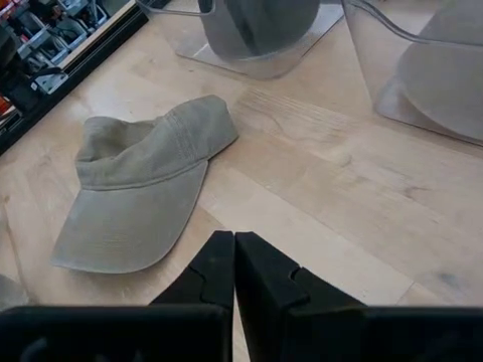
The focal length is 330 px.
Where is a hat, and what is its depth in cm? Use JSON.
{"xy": [142, 159], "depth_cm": 30.2}
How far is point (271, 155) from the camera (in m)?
0.299
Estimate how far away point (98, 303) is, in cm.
29.3
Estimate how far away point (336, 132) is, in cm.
28.1
